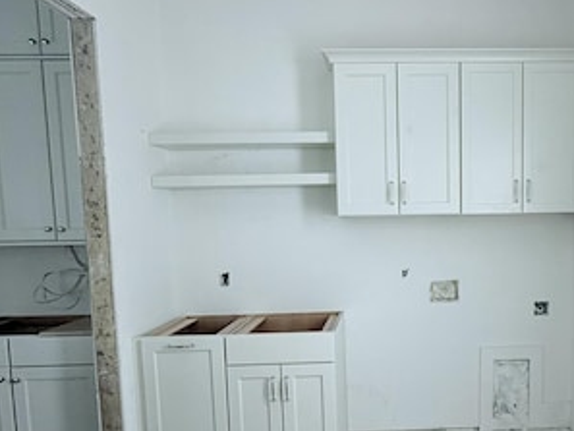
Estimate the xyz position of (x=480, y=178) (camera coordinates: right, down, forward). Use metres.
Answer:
(1.16, -0.22, 2.95)

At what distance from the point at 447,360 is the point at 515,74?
1.85m

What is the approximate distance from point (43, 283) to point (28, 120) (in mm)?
983

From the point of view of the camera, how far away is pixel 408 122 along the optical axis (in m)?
3.02

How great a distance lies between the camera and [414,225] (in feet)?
10.9

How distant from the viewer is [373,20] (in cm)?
337

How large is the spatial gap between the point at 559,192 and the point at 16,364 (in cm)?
315

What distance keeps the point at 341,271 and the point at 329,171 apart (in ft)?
2.15

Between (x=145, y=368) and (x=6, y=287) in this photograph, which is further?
(x=6, y=287)

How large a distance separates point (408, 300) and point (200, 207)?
148 cm

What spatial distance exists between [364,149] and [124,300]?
153 cm

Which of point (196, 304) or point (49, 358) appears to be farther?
point (196, 304)

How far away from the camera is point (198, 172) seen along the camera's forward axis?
3.57 metres

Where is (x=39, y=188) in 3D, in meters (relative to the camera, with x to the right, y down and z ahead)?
(-1.31, -0.13, 3.31)

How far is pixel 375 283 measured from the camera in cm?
337

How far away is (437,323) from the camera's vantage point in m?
3.29

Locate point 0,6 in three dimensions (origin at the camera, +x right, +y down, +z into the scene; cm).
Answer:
(-146, -110, 333)

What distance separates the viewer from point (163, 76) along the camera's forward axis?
3607mm

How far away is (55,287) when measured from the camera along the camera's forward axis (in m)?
3.58

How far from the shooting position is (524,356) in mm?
3154
